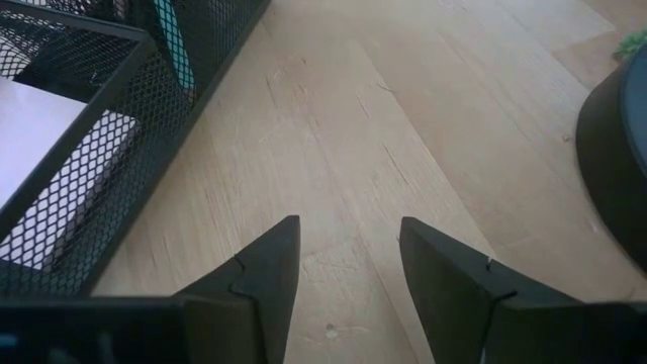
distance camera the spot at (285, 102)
The scene depth at the spot at (285, 102) is 181 mm.
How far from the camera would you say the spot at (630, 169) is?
The spot at (630, 169) is at a depth of 127 mm.
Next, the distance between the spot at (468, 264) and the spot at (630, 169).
The segment joining the spot at (468, 264) and the spot at (630, 169) has a length of 106 mm.
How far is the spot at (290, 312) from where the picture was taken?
Looking through the camera, the spot at (290, 312) is about 89 mm away.
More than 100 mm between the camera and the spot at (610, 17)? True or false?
true
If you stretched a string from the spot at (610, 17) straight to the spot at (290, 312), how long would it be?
The straight-line distance between the spot at (610, 17) and the spot at (290, 312) is 257 mm.
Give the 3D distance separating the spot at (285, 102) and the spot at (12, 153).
The spot at (285, 102) and the spot at (12, 153) are 144 mm apart.
